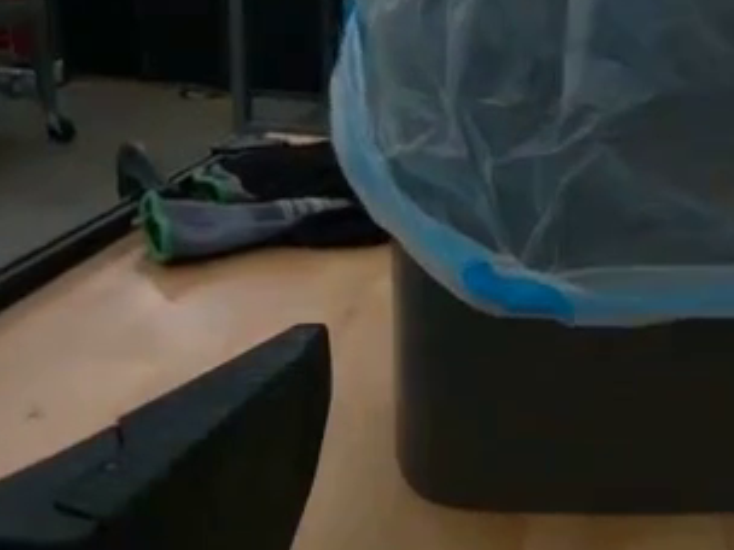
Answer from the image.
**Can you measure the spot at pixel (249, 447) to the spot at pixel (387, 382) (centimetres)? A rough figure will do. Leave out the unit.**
39

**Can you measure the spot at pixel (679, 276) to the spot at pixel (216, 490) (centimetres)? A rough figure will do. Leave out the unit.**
22

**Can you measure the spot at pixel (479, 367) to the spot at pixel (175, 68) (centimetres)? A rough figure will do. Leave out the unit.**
522

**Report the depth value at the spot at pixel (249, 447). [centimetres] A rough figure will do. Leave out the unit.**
8

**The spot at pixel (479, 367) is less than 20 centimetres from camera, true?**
no

